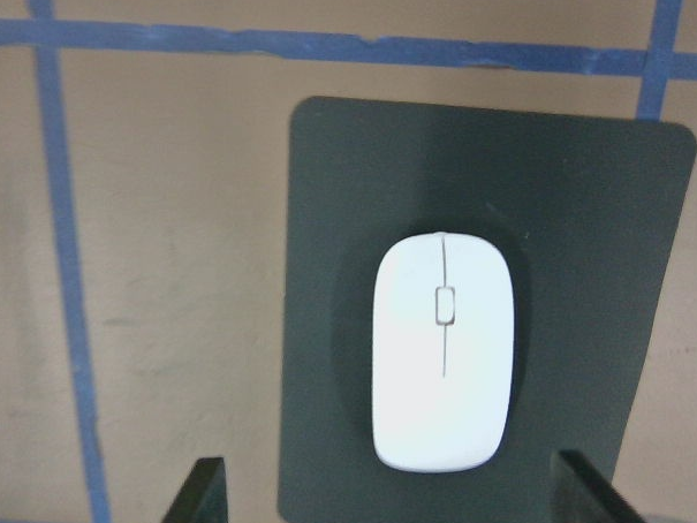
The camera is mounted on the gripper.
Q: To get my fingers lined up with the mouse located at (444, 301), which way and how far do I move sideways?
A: 2.8 centimetres right
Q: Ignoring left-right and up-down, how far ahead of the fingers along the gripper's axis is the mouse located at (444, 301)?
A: 6.3 centimetres
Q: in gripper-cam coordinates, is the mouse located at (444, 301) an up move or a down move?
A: up
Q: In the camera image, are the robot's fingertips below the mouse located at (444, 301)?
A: yes
